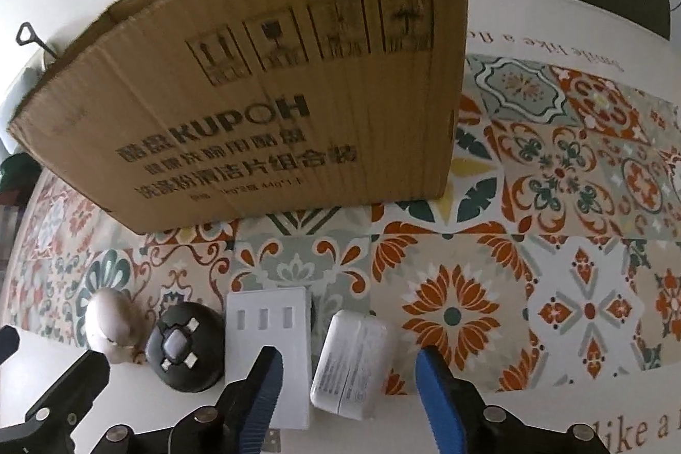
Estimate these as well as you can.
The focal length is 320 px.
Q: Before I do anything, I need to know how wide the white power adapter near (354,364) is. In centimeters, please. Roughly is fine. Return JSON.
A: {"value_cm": 3}
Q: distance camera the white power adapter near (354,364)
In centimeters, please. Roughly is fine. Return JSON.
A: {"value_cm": 12}
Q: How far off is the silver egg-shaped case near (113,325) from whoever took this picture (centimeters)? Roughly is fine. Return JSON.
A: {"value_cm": 17}
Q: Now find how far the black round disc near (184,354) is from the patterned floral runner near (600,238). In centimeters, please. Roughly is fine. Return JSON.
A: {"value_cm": 27}
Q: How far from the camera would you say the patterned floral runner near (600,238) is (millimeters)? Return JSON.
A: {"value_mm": 161}
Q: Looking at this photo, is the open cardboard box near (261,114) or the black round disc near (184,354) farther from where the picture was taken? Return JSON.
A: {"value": "black round disc"}
